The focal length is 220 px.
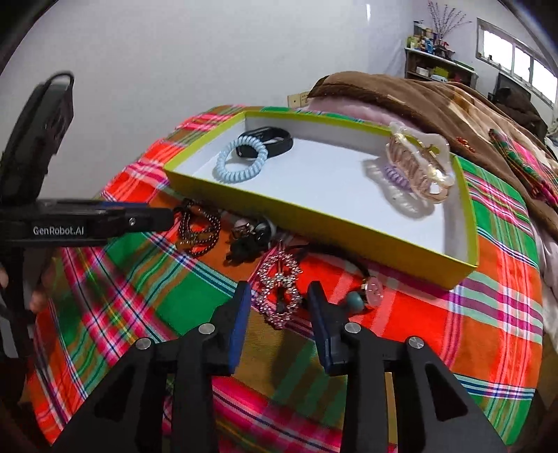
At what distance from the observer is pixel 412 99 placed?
1.091 feet

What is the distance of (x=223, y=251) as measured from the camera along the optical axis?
16.0cm

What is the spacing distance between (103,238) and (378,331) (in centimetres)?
16.7

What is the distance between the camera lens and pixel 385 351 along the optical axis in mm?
67

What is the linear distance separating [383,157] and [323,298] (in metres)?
0.19

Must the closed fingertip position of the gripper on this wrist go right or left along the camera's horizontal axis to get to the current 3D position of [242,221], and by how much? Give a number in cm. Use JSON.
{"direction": "left", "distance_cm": 2.7}

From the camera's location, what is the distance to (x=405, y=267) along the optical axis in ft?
0.40

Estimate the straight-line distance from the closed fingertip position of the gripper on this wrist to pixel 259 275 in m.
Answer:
0.02

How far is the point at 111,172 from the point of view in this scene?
691 mm

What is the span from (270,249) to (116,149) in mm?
898

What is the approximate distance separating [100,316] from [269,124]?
29.2cm

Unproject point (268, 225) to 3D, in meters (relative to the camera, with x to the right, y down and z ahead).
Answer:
(-0.006, -0.006, 0.149)

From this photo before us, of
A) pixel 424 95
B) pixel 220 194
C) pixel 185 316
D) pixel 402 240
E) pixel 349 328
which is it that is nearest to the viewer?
pixel 349 328

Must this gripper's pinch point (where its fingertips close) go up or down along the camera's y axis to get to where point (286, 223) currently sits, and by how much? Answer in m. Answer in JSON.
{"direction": "up", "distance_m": 0.044}

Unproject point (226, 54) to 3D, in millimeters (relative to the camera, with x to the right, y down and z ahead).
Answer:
(-220, -778, 670)

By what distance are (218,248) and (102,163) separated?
884 mm

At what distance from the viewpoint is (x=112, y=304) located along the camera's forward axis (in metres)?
0.14

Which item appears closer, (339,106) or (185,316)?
(185,316)

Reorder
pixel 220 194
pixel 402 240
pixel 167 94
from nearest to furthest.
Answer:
pixel 402 240 < pixel 220 194 < pixel 167 94

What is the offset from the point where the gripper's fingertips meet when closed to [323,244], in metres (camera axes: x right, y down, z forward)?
(0.031, -0.029, 0.018)

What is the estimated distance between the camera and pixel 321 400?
90 millimetres

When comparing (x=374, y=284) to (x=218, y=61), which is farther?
(x=218, y=61)

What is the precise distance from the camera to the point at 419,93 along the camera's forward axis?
356 mm

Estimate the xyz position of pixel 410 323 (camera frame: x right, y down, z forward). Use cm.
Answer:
(8.3, 5.6, 10.7)

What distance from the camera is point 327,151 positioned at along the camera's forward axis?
0.23 m

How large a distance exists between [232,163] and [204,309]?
6.48 inches
